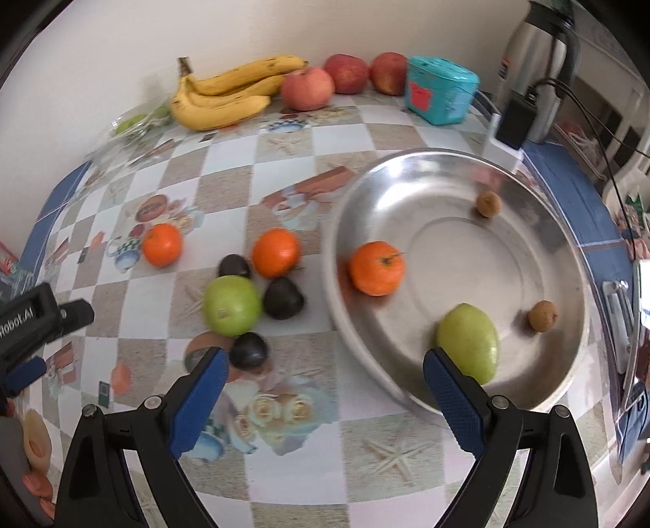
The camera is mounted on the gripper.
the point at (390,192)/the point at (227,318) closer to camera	the point at (227,318)
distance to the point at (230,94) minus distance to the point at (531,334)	17 cm
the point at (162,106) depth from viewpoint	31 cm
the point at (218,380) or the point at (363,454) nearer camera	the point at (218,380)
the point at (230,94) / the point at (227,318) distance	37 cm
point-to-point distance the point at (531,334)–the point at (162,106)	58 cm
